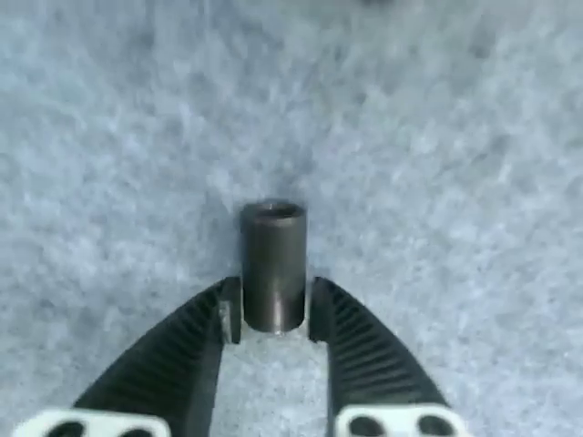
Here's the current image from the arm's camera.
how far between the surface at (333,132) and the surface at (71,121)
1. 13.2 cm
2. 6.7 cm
2.
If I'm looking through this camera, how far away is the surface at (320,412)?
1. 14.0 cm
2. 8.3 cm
1.
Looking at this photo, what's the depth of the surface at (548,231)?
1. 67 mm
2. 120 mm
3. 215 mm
2.
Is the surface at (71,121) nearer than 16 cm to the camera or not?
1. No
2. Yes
2.
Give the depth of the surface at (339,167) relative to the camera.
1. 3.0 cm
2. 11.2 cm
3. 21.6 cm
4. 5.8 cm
2.
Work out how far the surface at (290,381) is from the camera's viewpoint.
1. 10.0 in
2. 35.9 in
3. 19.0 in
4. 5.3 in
4.
